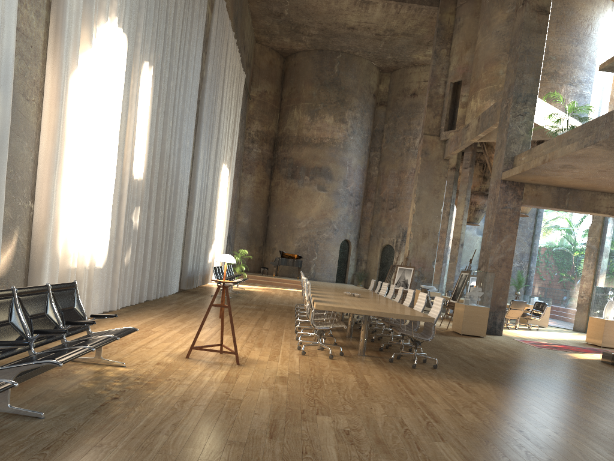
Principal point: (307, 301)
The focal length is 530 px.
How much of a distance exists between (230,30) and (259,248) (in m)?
12.1

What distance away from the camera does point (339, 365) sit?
6.92m

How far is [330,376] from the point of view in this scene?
621cm

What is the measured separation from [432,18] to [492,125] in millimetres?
9091

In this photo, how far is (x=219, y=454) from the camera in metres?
3.45

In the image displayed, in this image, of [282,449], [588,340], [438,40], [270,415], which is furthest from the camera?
[438,40]

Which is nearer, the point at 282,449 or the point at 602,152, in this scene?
the point at 282,449

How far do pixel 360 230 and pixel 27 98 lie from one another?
76.5 feet

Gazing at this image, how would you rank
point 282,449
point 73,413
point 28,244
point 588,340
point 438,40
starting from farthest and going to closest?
1. point 438,40
2. point 588,340
3. point 28,244
4. point 73,413
5. point 282,449

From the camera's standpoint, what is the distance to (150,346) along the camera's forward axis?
22.0 feet

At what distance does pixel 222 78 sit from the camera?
16871 mm

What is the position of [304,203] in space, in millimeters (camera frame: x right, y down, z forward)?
(-135, -4920, 26310)

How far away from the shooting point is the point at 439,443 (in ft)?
13.8

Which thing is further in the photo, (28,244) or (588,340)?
(588,340)

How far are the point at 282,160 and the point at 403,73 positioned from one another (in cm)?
755

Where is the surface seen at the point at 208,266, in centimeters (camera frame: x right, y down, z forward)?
(-341, -124, 1835)

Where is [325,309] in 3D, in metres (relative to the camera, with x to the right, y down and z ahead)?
(0.24, 0.10, 6.98)

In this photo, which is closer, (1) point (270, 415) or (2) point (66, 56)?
(1) point (270, 415)

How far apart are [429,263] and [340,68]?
1181cm

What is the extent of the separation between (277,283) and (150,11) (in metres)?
15.5

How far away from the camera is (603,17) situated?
15643mm

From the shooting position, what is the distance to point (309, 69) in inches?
1023

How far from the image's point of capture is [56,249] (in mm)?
6611
